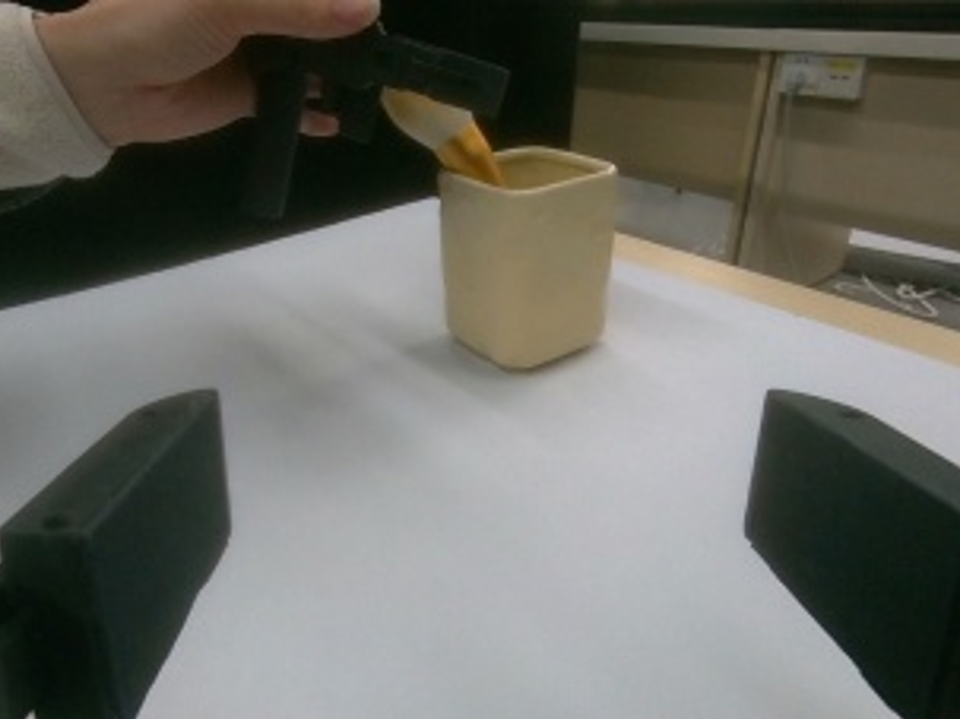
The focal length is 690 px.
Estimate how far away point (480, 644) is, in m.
0.25
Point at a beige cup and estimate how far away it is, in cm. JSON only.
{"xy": [530, 229], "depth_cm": 36.0}
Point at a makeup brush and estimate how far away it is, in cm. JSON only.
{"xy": [435, 125], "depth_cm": 37.3}
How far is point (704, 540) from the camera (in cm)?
28.7
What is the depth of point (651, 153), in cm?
189.9
